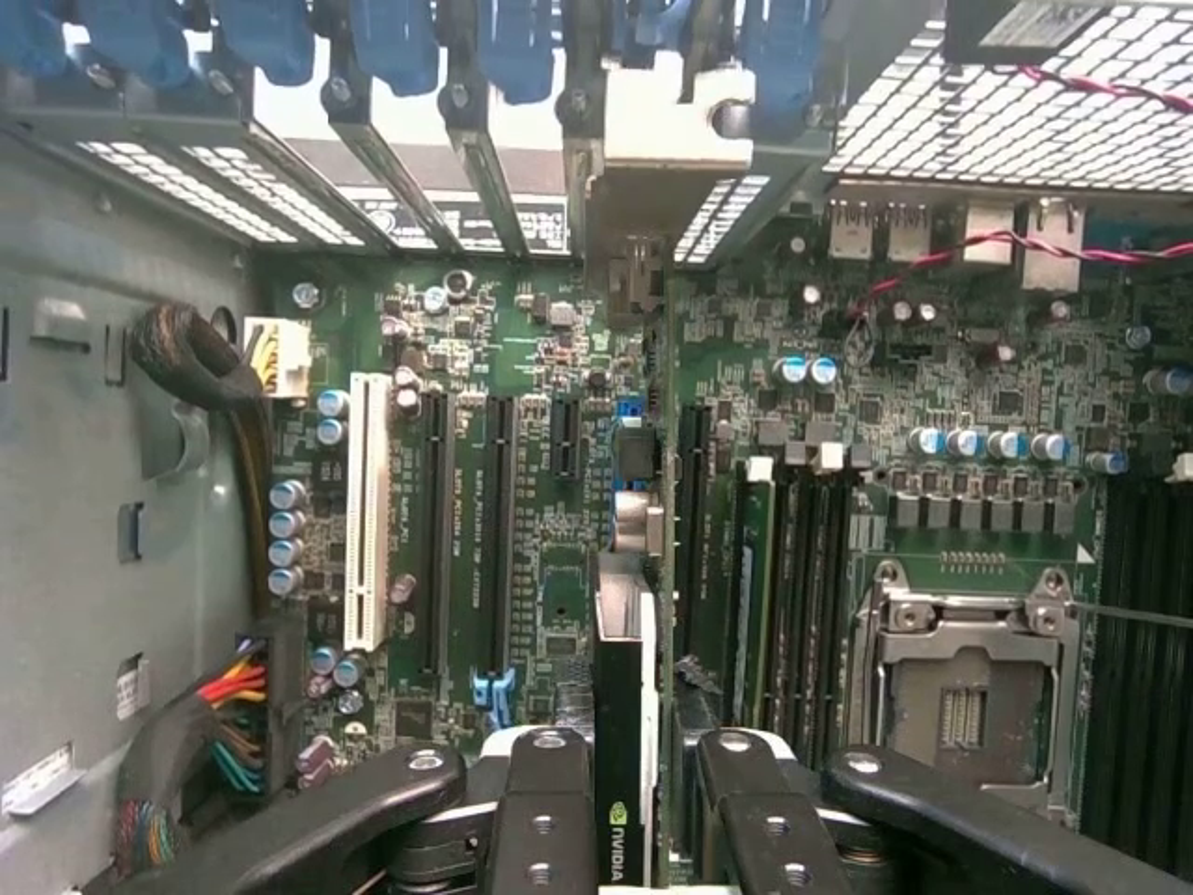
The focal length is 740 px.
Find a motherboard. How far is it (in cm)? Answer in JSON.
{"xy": [891, 470], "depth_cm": 23.9}
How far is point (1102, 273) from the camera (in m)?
0.235
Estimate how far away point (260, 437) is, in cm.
22.9
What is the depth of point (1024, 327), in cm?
23.7
